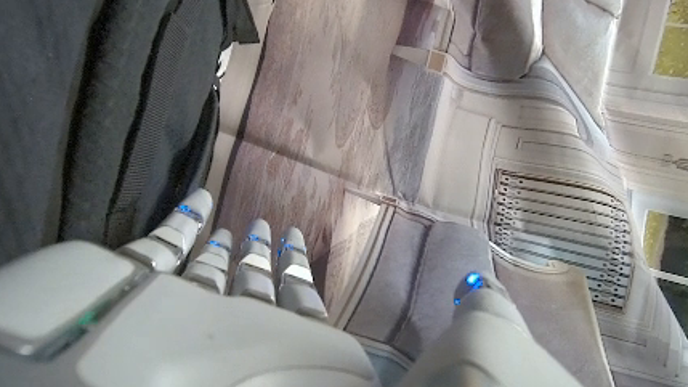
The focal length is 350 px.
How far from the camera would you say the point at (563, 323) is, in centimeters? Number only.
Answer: 49
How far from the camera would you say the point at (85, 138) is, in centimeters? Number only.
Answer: 14
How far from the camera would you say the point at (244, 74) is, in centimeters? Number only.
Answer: 45
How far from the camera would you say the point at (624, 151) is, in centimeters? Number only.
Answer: 62
